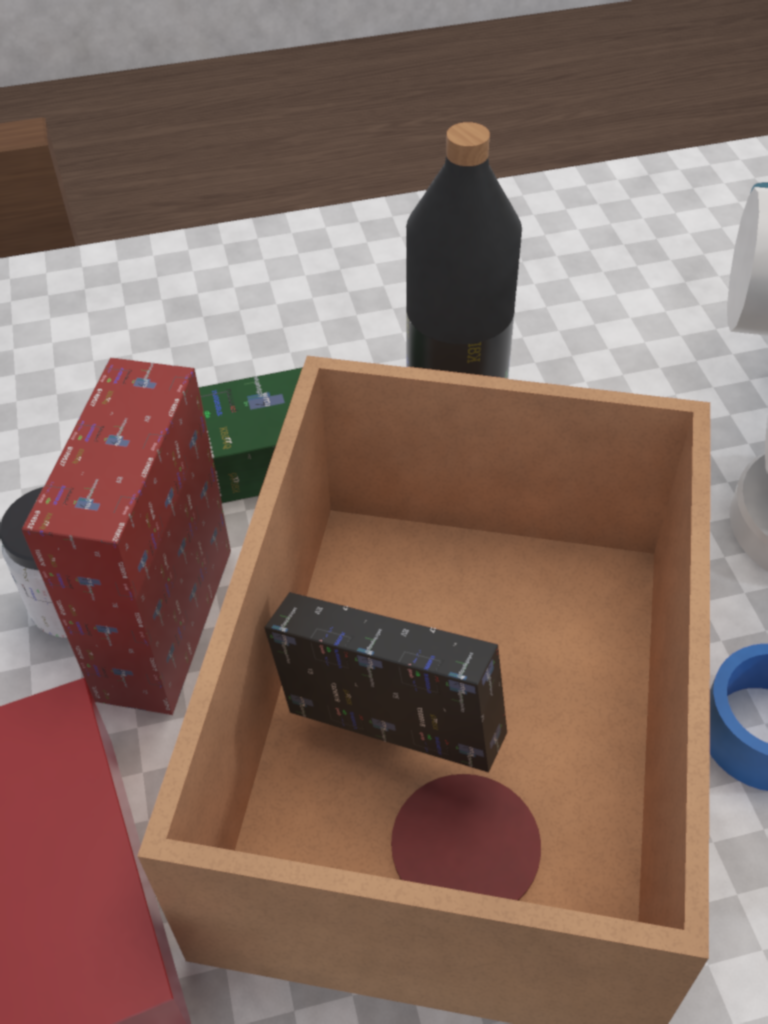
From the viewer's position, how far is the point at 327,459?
92.1cm

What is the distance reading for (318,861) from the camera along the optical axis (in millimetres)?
771

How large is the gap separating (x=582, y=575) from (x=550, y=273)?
0.395m

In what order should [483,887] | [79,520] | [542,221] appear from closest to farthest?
1. [79,520]
2. [483,887]
3. [542,221]

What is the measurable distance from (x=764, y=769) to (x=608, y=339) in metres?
0.482

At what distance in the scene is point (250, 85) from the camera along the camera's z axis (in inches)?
105.86

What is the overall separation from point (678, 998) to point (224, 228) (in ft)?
2.995

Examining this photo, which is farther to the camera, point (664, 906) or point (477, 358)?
point (477, 358)

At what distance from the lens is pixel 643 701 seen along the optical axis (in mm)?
847

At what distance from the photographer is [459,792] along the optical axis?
798 mm

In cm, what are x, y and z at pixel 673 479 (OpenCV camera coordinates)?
(22.3, -2.5, 86.4)

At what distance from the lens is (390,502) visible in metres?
0.948

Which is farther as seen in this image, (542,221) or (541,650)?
(542,221)

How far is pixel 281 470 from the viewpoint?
77.8 cm

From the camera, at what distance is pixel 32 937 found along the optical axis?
65.3 centimetres

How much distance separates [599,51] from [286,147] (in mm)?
849

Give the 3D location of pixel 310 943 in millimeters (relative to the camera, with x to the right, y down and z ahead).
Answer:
(-43, 253, 659)
